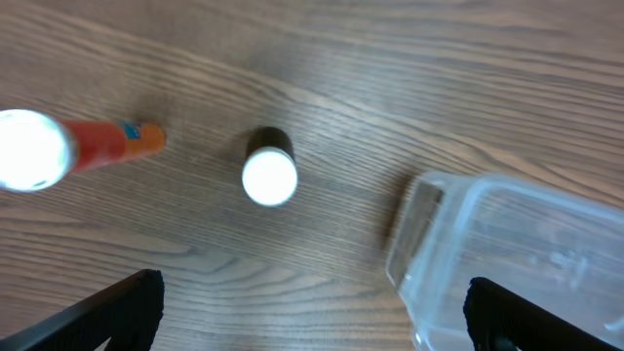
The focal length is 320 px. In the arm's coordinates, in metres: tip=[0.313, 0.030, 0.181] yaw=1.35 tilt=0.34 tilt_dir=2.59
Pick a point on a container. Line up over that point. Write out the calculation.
Container: pixel (488, 225)
Spot straight below the gripper: (287, 186)
Gap right in the image ≈ 0.197 m
Gap up in the image ≈ -0.040 m
Image right, in the arm's axes = (cos(yaw), sin(yaw)) = (cos(1.35), sin(1.35)) = (0.219, 0.976)
Image up, in the arm's axes = (-sin(yaw), cos(yaw)) = (-0.976, 0.219)
Move = gap right × image right + gap up × image up = 0.197 × (0.219, 0.976) + (-0.040) × (-0.976, 0.219) = (0.082, 0.184) m
Target = tip + move = (0.313, 0.030) + (0.082, 0.184) = (0.395, 0.214) m
Length of the move = √(0.082² + 0.184²) = 0.201 m
Lined up already (within 0.02 m)? 0.201 ≥ 0.02, so no
